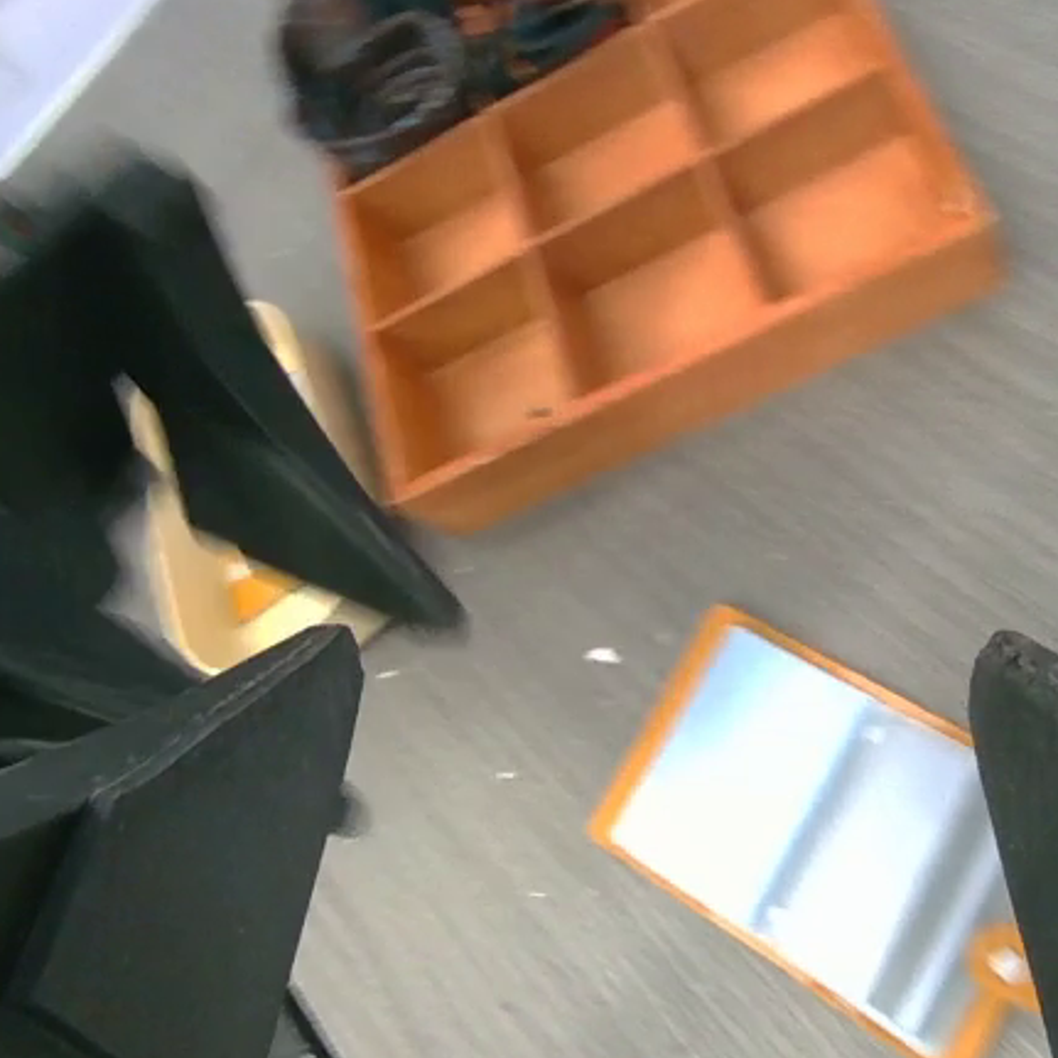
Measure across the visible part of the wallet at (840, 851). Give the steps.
True span ≈ 10.3 cm
Edge pixels: (767, 956), (937, 715)
Span in pixels = √((937 - 767)² + (956 - 715)²) = 295 px
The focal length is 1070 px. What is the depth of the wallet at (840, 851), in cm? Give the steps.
Depth = focal length × true span / span in pixels = 1070 × 10.3 / 295 = 37.4 cm
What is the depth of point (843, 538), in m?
0.414
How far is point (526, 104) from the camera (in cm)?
49.3
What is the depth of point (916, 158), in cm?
44.6
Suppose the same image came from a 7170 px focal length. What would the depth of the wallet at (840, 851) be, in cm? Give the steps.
Depth = focal length × true span / span in pixels = 7170 × 10.3 / 295 = 250.3 cm
